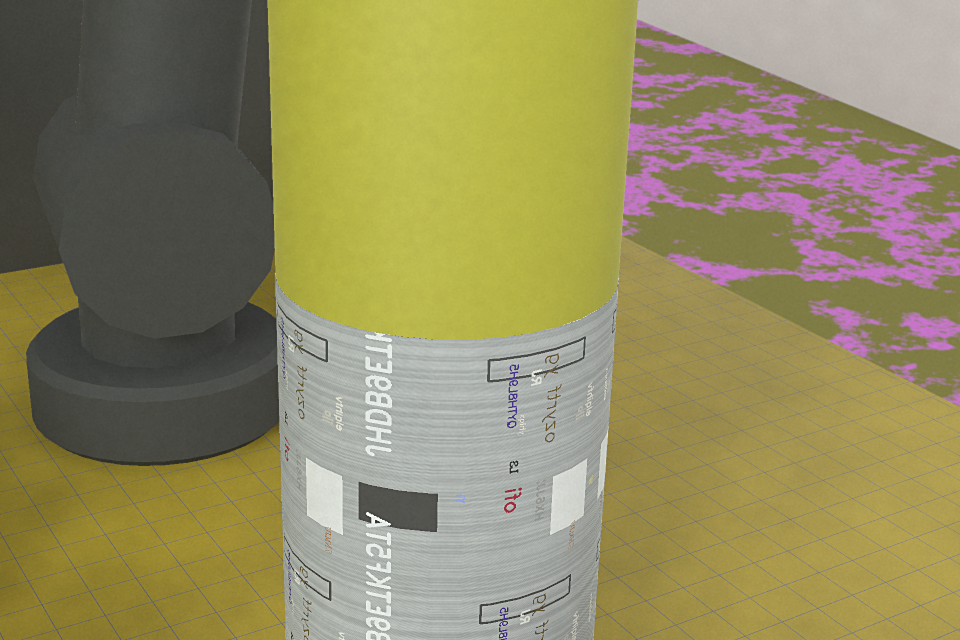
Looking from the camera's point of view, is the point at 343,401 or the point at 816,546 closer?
the point at 343,401

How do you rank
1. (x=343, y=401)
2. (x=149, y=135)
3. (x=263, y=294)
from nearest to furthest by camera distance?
(x=343, y=401) < (x=149, y=135) < (x=263, y=294)

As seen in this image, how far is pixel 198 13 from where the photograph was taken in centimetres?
54.8

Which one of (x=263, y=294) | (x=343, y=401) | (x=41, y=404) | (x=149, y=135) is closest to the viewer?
(x=343, y=401)

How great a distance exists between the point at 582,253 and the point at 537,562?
82 millimetres

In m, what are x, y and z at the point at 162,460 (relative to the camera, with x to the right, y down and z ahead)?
(-0.128, 0.057, 0.587)

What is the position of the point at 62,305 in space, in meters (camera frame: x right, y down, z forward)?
(-0.213, -0.007, 0.742)

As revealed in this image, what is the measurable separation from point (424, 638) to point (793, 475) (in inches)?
10.76

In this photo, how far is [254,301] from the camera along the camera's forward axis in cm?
75.4

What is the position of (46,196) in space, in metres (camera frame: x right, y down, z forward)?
(-0.175, -0.050, 0.586)

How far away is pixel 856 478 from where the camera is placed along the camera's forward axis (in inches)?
23.56

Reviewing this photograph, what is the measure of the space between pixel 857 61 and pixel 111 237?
3.698 meters

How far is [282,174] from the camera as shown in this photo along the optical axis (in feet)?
1.129

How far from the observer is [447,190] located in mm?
320

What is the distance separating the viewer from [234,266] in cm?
57.6

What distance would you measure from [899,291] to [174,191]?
93.92 inches

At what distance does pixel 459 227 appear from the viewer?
0.324 m

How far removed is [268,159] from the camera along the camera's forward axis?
84.0 cm

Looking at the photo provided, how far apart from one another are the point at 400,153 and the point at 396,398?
60 mm

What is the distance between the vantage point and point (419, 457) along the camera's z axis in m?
0.347

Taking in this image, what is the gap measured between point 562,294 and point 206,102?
0.267 meters

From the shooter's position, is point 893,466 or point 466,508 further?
point 893,466

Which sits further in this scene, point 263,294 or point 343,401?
point 263,294
